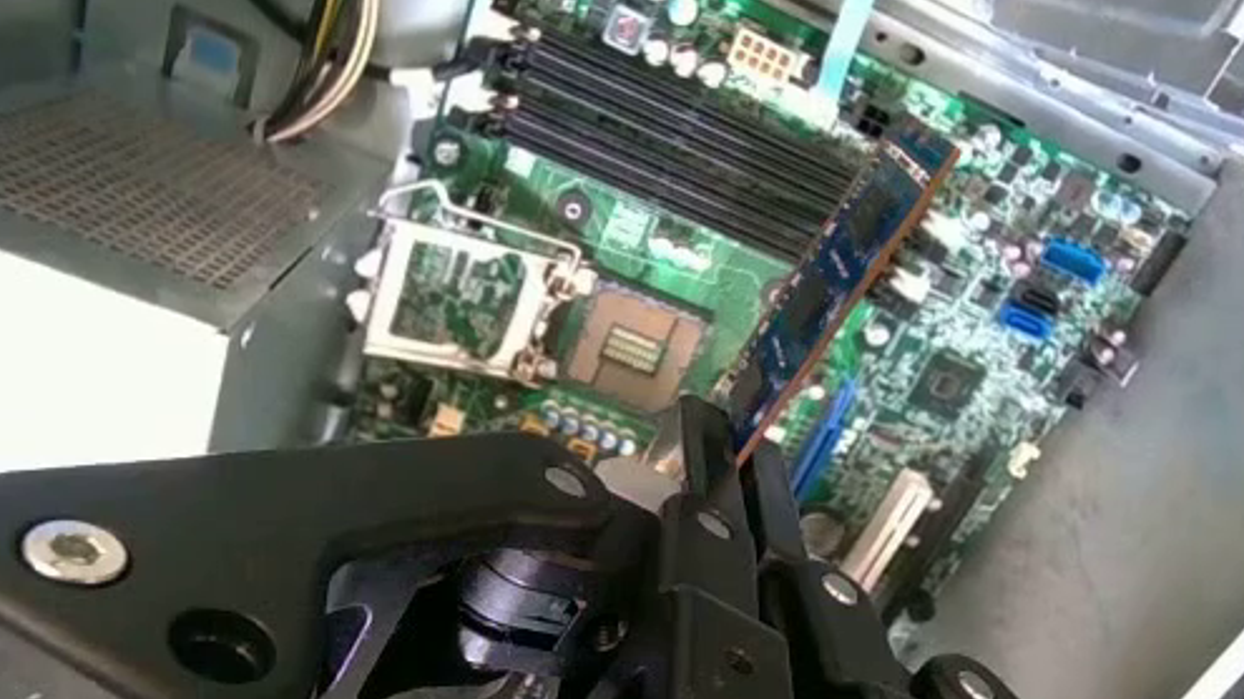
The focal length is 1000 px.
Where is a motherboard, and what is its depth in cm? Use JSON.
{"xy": [642, 154], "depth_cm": 31.2}
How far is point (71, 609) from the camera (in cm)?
6.6
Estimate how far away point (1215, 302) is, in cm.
31.7
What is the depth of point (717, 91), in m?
0.306
